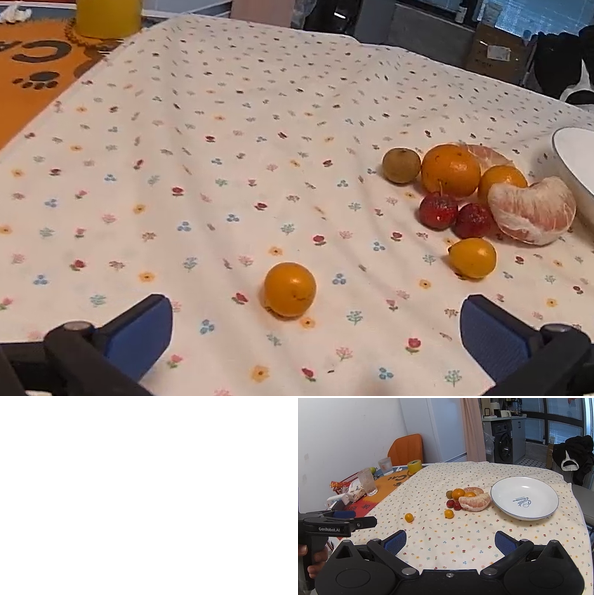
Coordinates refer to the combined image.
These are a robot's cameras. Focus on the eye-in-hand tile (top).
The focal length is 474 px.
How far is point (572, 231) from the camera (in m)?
0.34
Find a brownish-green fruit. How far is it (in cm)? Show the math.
Location: (400, 164)
Edge pixels: (382, 163), (419, 169)
Size in the image = √((419 − 382)² + (169 − 163)²) = 37 px
Real size ≈ 2.7 cm
Distance from the camera = focal length × real size ÷ size in the image = 474 × 2.7 ÷ 37 = 34.6 cm
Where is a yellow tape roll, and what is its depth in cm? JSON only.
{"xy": [108, 9], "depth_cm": 45.1}
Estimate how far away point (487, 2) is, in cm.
259.7
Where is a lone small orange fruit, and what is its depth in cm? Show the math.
Location: (289, 288)
Edge pixels: (275, 316), (301, 265)
Size in the image = √((301 − 275)² + (316 − 265)²) = 57 px
Real size ≈ 2.8 cm
Distance from the camera = focal length × real size ÷ size in the image = 474 × 2.8 ÷ 57 = 23.3 cm
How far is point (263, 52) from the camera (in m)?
0.51
